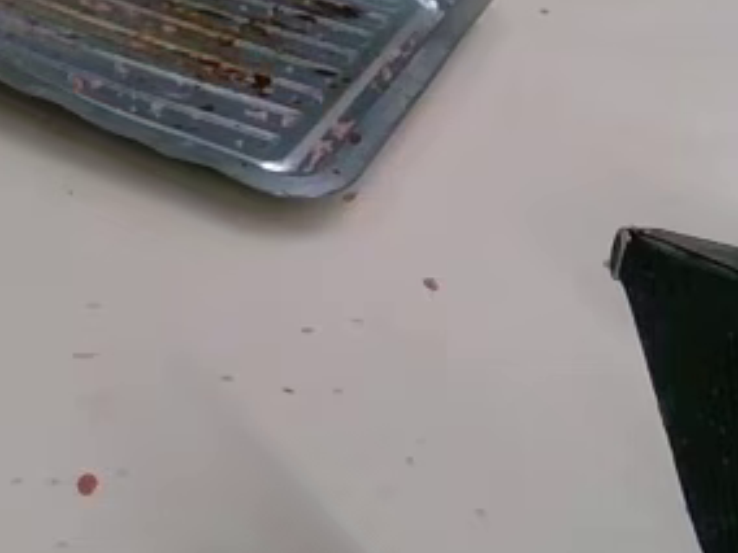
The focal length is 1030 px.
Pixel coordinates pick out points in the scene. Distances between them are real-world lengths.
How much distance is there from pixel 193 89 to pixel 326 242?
5.6 cm

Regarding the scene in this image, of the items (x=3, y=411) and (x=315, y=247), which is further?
(x=315, y=247)

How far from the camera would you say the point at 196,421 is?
0.153 m

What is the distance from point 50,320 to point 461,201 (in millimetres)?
91

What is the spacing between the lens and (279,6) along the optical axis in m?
0.272

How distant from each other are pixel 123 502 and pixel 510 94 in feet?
0.524

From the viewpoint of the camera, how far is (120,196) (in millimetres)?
192

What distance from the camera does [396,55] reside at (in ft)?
0.836

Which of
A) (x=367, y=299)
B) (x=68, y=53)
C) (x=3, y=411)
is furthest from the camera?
(x=68, y=53)

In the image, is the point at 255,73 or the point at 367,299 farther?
the point at 255,73

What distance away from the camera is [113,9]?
9.92 inches

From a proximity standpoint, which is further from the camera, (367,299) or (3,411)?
(367,299)

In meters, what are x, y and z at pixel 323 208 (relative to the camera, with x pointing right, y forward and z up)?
(-0.009, 0.204, 0.013)

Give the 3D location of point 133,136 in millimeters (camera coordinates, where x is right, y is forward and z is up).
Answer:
(-47, 200, 28)

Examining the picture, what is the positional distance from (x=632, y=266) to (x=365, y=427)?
64 millimetres

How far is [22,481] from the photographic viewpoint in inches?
5.37

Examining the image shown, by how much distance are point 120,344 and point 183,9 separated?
127 millimetres

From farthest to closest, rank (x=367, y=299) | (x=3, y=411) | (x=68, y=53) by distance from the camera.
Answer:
(x=68, y=53)
(x=367, y=299)
(x=3, y=411)

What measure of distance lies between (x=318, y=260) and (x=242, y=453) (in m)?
0.050

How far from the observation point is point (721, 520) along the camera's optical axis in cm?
9.0

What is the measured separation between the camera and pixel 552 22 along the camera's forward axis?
307 mm

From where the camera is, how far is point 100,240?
0.180 metres

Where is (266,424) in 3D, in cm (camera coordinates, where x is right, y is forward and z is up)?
(-1.6, 15.6, -2.2)
